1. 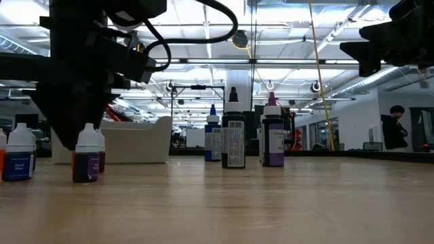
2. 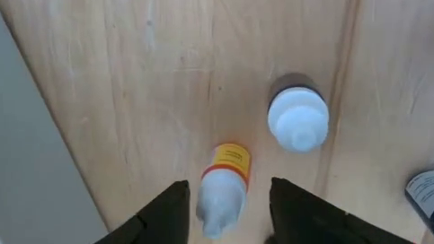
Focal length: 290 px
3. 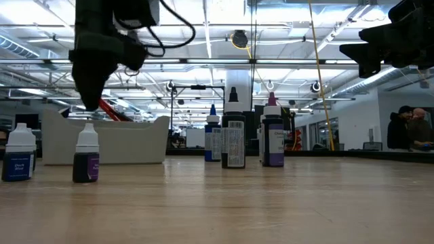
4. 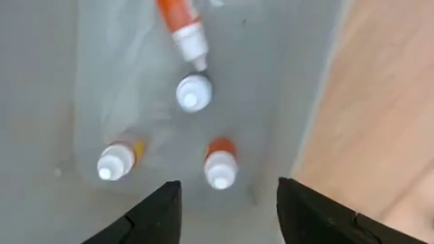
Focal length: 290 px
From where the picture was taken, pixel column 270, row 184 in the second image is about 5.2 in away.
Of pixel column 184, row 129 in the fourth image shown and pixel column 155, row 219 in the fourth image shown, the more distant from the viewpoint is pixel column 184, row 129 in the fourth image shown.
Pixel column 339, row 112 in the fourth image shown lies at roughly 7.2 in from the camera.
